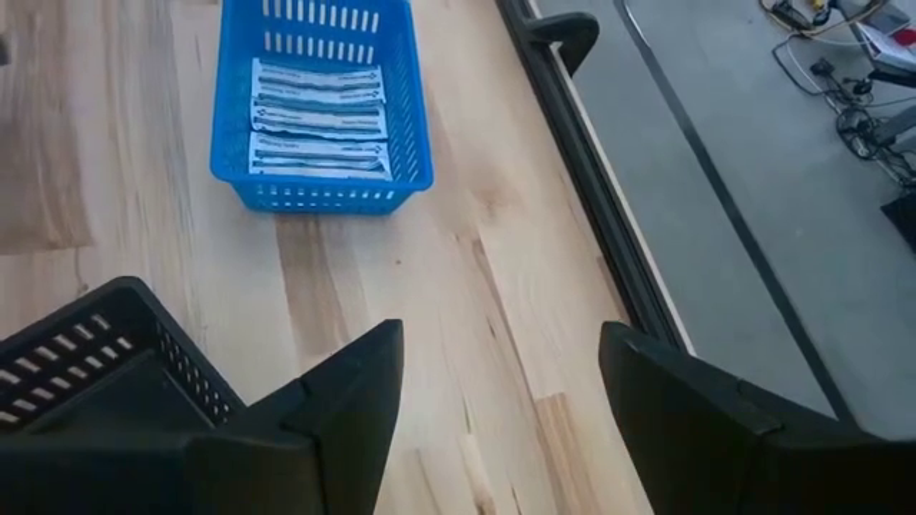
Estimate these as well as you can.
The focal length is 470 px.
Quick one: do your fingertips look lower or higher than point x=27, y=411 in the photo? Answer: higher
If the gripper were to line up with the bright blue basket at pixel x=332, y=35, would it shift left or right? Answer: left
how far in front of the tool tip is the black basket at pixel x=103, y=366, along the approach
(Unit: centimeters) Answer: 9.1
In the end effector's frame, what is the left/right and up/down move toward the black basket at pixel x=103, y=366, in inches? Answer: left 7.1, then down 2.7
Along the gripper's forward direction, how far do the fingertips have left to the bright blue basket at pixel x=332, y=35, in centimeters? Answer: 26.2
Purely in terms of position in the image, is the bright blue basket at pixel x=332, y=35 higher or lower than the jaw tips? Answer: higher
